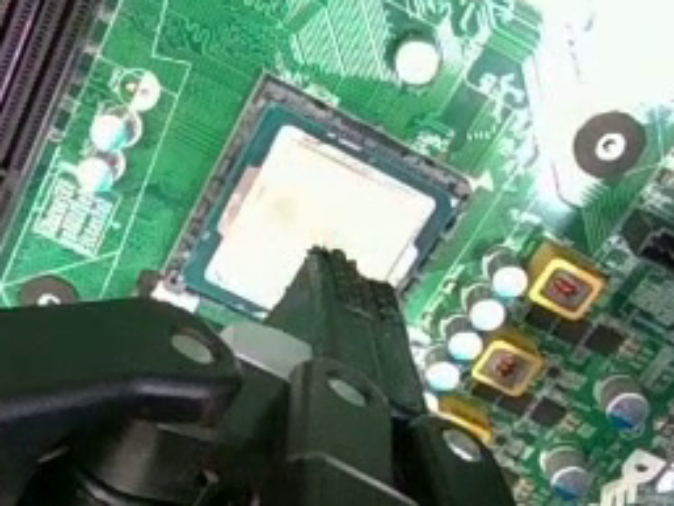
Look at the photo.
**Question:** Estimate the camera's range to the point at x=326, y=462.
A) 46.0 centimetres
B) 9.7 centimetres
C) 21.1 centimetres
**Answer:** B

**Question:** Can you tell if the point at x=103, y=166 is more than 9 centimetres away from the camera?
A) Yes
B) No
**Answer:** A

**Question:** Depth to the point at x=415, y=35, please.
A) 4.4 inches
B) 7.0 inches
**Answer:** B

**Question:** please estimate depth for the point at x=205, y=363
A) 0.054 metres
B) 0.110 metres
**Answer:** B

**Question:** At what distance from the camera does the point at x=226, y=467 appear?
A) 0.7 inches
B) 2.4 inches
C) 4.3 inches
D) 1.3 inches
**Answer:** C

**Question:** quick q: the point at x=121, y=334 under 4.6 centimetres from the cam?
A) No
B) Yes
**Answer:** A

